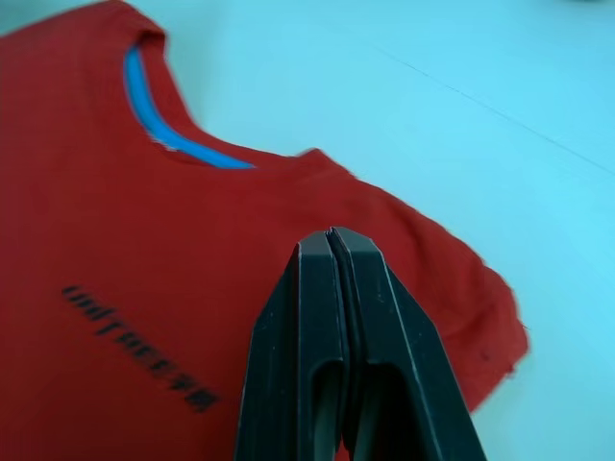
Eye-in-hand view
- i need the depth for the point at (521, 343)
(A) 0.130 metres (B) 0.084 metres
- A
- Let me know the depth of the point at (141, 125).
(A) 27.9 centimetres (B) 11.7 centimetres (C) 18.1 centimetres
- C
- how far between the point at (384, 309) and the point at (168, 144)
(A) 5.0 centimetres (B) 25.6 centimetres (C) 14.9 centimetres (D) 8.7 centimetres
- C
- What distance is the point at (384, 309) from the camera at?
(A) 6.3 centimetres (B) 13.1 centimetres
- A
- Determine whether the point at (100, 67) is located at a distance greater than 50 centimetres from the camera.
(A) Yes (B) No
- B
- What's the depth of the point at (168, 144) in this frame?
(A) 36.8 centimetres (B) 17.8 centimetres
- B
